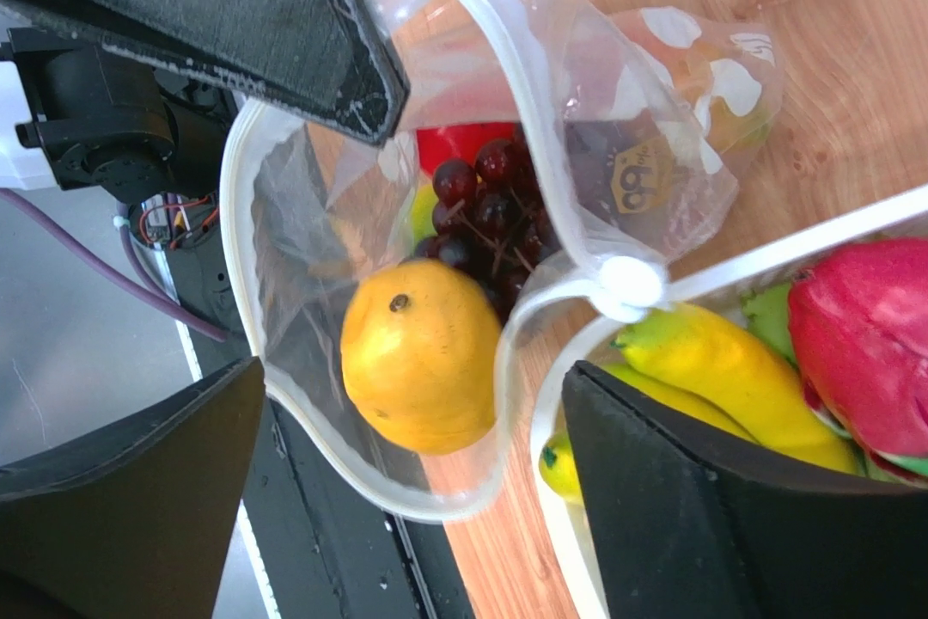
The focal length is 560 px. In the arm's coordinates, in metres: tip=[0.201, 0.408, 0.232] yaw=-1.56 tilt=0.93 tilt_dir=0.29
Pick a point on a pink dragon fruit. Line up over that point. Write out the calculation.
Pink dragon fruit: at (888, 348)
Where the gripper would land: (530, 332)
Gap right in the picture ≈ 0.145 m
Gap up in the picture ≈ 0.000 m
Picture right, in the arm's axes = (cos(yaw), sin(yaw)) = (cos(-1.56), sin(-1.56)) = (0.011, -1.000)
Picture up, in the arm's axes = (-sin(yaw), cos(yaw)) = (1.000, 0.011)
Move = gap right · picture right + gap up · picture up = 0.145 · (0.011, -1.000) + 0.000 · (1.000, 0.011) = (0.002, -0.145) m
New position = tip + move = (0.201, 0.408) + (0.002, -0.145) = (0.203, 0.263) m
Length of the move = √(0.002² + (-0.145)²) = 0.145 m
Lined up to begin with (within 0.02 m)? 0.145 ≥ 0.02, so no
